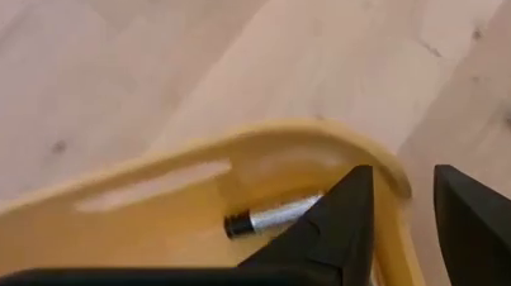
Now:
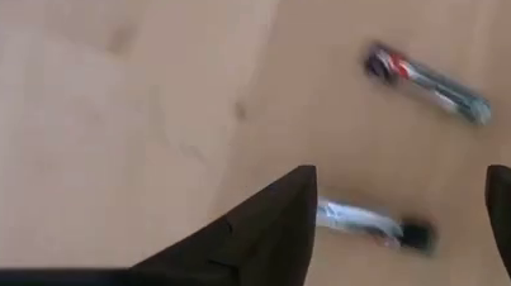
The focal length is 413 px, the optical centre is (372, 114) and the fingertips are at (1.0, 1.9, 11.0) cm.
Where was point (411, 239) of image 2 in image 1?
out of view
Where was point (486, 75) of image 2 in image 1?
out of view
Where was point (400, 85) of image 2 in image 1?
out of view
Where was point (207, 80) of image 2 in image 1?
[459, 6]
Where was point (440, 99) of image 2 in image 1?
out of view
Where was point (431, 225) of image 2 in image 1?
out of view
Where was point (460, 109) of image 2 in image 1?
out of view
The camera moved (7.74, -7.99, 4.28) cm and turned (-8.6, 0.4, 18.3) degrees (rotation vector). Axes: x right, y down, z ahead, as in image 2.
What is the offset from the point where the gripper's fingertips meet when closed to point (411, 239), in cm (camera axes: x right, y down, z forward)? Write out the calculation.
In image 1: out of view, so can't triangulate
Estimated depth ≈ 14.1 cm
Right of the camera = (x - centre x) × depth / focal length = (411 - 372) × 14.1 / 413 = 1.3 cm
Down from the camera = (y - centre y) × depth / focal length = (239 - 114) × 14.1 / 413 = 4.3 cm
Offset = (right, down, depth) - fingertips = (1.3, 4.3, 14.1) - (1.0, 1.9, 11.0) = (0.3, 2.4, 3.1) cm
Between the fingers? no
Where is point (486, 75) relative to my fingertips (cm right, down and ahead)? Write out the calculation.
In image 1: out of view, so can't triangulate
Estimated depth ≈ 14.3 cm
Right of the camera = (x - centre x) × depth / focal length = (486 - 372) × 14.3 / 413 = 3.9 cm
Down from the camera = (y - centre y) × depth / focal length = (75 - 114) × 14.3 / 413 = -1.4 cm
Offset = (right, down, depth) - fingertips = (3.9, -1.4, 14.3) - (1.0, 1.9, 11.0) = (2.9, -3.3, 3.3) cm
Between the fingers? no
